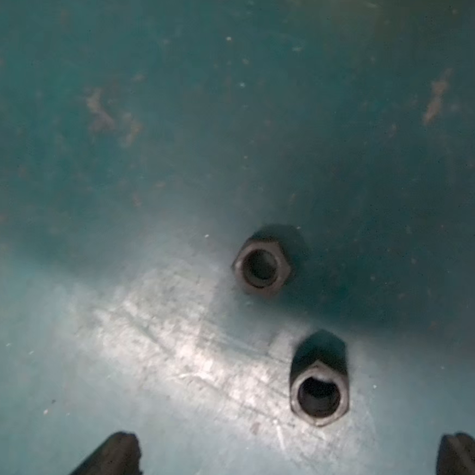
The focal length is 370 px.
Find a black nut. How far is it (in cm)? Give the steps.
Pixel: (261, 263)
Opposite edges: (246, 291), (279, 242)
Size in pixels = √((279 − 246)² + (291 − 242)²) = 59 px
Real size ≈ 2.0 cm
Distance from the camera = focal length × real size ÷ size in pixels = 370 × 2.0 ÷ 59 = 12.5 cm
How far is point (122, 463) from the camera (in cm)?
9.0
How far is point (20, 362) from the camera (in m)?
0.145
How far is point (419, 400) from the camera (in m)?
0.135
